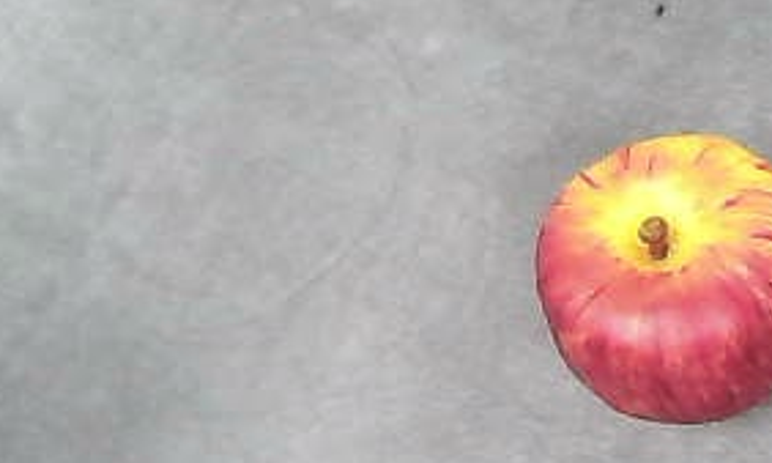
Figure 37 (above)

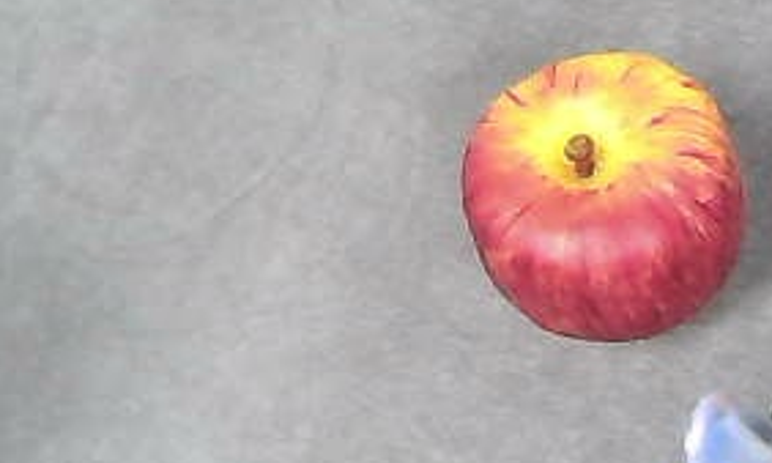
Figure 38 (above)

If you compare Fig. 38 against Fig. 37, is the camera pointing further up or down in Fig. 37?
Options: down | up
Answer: up
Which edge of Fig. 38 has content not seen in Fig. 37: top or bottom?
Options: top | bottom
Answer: bottom
